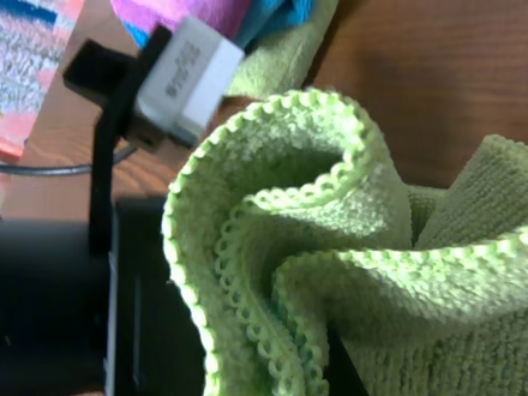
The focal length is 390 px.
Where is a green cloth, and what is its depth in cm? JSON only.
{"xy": [273, 70], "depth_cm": 24.4}
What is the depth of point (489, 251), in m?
0.080
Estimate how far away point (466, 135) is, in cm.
17.6
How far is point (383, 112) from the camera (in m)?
0.208
